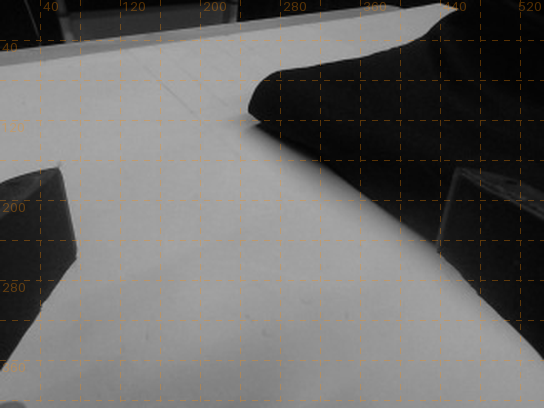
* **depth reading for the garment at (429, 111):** 287 mm.
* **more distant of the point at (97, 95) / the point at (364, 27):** The point at (364, 27).
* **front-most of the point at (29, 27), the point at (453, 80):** The point at (453, 80).
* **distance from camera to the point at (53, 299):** 147 mm.
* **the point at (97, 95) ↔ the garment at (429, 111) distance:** 259 mm.
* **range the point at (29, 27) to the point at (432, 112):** 1568 mm.
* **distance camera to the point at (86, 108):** 269 mm.
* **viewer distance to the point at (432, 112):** 287 mm.
